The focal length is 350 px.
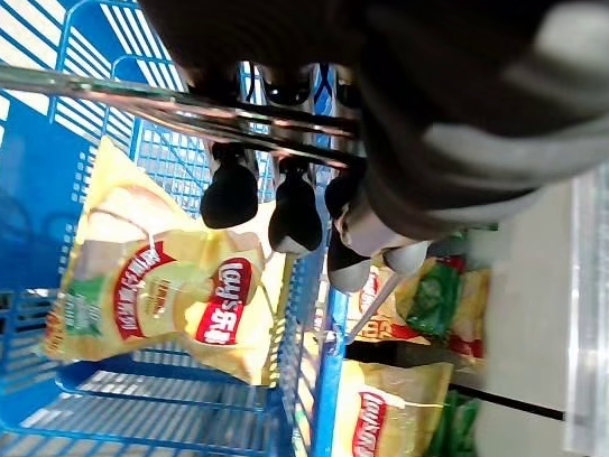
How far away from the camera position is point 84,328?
0.261 m

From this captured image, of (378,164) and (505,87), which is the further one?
(378,164)

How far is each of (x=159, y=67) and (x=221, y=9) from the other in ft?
1.155

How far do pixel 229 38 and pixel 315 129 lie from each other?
0.131 ft

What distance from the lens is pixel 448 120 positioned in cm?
5.4

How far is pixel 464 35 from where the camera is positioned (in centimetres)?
4.6

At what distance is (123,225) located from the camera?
0.271 m

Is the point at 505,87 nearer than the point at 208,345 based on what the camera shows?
Yes

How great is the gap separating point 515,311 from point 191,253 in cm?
49.9

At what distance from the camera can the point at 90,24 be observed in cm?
30.0

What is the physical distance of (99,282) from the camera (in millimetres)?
263

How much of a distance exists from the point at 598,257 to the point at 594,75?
0.828 ft

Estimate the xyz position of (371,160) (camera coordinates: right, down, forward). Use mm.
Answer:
(14, -14, 74)

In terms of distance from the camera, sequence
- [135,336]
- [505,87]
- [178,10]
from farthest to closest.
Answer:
[135,336] > [178,10] > [505,87]

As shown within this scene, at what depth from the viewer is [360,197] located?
0.098m

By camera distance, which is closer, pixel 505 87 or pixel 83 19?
pixel 505 87

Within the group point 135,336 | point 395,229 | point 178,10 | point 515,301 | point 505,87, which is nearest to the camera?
point 505,87

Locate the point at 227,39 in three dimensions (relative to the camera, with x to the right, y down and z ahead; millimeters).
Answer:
(-15, -37, 73)

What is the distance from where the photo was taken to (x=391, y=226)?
0.089 meters

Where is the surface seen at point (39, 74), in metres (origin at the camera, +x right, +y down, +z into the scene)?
(-0.073, -0.042, 0.100)

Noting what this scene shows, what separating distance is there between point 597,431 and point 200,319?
0.270m

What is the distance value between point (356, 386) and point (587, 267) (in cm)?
33.6

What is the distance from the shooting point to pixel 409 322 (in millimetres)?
556
